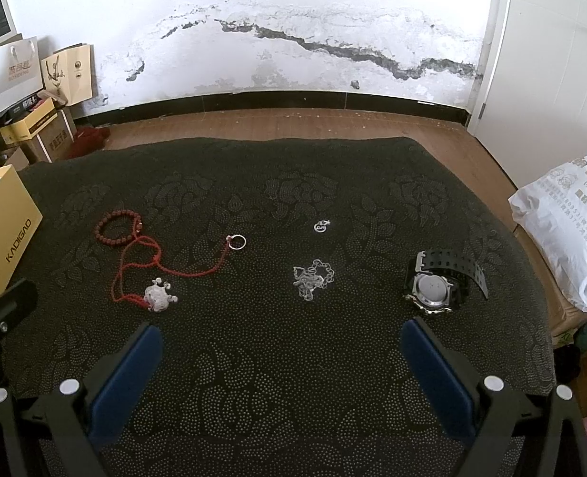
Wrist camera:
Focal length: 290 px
the spot at pixel column 182, row 71 vs the spot at pixel column 399, row 451 nearer: spot at pixel column 399, row 451
straight-line distance the spot at pixel column 188, row 463 to the spot at pixel column 465, row 385 (mm): 209
the spot at pixel column 412, row 475 camera distance (mm): 159
depth at the spot at pixel column 178, row 255 (mm): 296
distance camera to the spot at pixel column 289, row 346 (mm): 237
